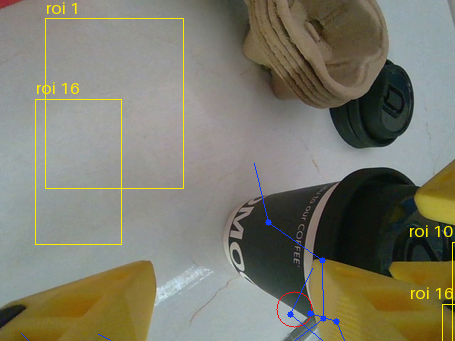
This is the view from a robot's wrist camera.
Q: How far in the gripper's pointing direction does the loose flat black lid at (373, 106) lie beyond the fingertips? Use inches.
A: 7.4 inches
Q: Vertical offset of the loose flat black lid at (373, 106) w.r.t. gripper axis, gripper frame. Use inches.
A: up by 0.5 inches
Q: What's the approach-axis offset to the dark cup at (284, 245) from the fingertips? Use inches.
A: 1.6 inches
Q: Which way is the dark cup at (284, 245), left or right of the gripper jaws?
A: right
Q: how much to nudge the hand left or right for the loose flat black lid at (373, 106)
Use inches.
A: right by 5.2 inches
